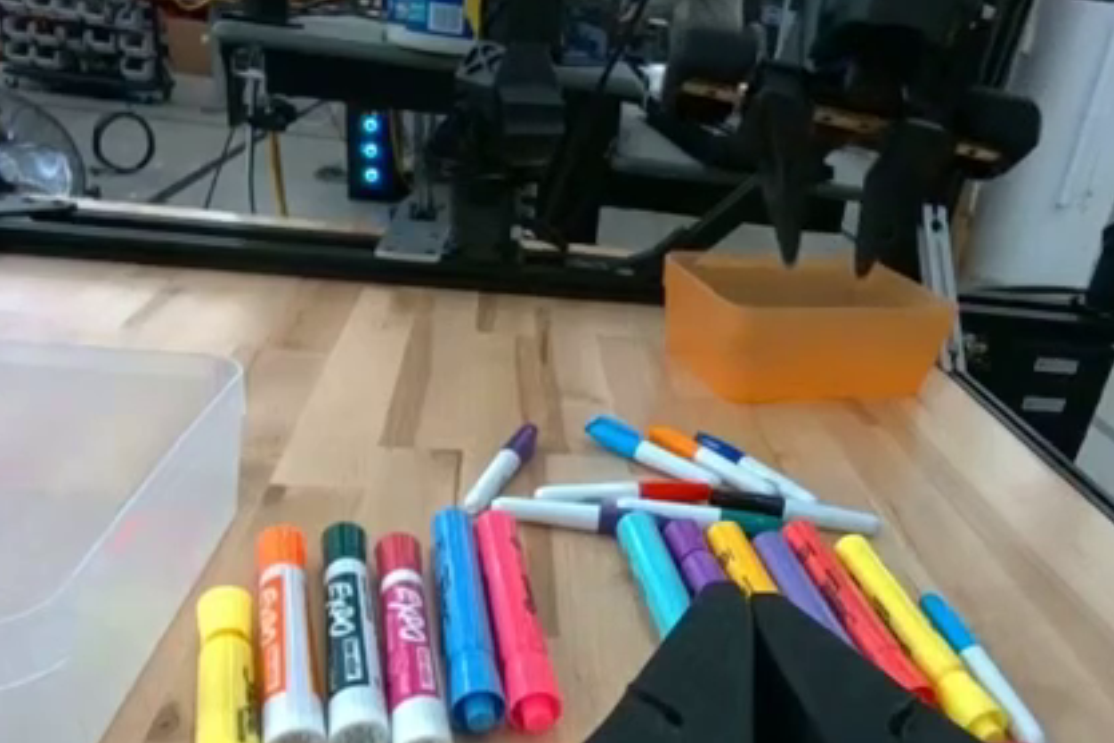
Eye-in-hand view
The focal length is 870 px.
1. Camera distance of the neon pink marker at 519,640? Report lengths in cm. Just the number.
31.1
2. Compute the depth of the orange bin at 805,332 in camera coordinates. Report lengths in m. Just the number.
0.579
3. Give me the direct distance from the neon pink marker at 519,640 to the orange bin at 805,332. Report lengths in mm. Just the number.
340
